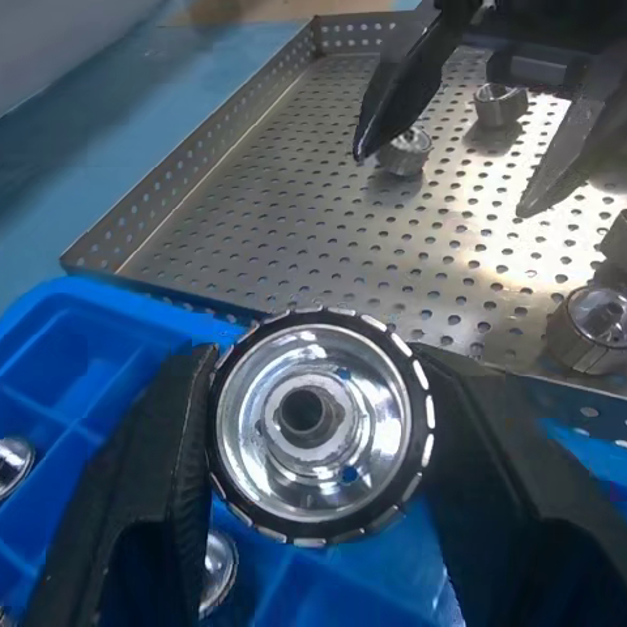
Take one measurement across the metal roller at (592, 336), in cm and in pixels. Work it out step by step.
Real size ≈ 3.9 cm
Edge pixels: (571, 367), (621, 294)
Size in pixels = √((621 - 571)² + (367 - 294)²) = 88 px
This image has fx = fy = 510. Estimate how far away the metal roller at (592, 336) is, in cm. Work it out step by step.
Depth = focal length × real size / size in pixels = 510 × 3.9 / 88 = 22.6 cm
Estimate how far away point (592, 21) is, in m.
0.160
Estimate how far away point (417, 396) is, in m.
0.083
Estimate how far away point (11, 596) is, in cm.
19.1
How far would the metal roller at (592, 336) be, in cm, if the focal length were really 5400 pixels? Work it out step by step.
Depth = focal length × real size / size in pixels = 5400 × 3.9 / 88 = 239.3 cm
